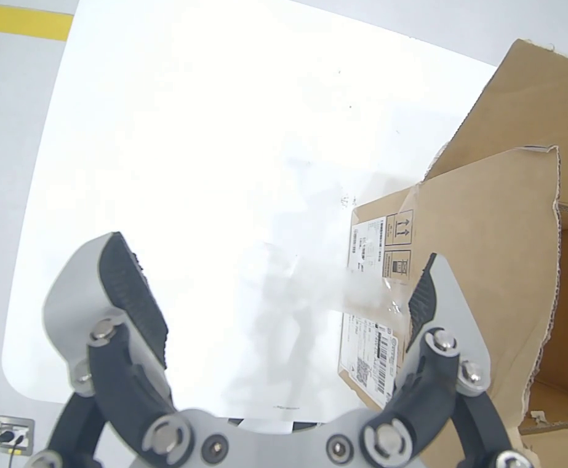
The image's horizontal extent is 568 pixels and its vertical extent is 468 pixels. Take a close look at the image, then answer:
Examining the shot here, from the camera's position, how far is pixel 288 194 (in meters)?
0.41

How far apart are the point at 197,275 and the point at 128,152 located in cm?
18.2

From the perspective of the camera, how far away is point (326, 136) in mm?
427

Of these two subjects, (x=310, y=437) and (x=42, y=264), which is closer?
(x=310, y=437)

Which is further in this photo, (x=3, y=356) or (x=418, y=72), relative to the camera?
(x=418, y=72)

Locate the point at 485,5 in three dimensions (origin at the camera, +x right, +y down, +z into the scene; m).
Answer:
(0.917, -1.039, 1.277)

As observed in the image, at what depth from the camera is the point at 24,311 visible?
342mm

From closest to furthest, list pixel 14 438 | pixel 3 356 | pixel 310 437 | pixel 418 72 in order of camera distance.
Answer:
pixel 310 437, pixel 3 356, pixel 418 72, pixel 14 438

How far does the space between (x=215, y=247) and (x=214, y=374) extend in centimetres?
16.8

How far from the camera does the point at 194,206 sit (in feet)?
1.27

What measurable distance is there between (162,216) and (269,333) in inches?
8.29

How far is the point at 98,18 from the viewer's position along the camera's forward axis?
379 mm

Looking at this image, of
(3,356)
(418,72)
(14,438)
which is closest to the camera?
(3,356)

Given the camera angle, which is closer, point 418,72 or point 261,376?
point 261,376

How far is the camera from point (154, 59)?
0.39 m

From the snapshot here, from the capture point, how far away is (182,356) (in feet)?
1.22

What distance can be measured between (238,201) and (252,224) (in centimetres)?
3.7

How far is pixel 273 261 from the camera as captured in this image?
40.3 centimetres

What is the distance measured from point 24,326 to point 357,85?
553 millimetres

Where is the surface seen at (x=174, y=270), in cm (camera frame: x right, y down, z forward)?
(-14.2, 4.8, 37.8)

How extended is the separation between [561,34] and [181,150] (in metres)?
2.02

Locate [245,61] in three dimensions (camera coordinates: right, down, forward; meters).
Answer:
(-0.053, -0.241, 0.412)

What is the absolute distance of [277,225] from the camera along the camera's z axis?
0.41 metres
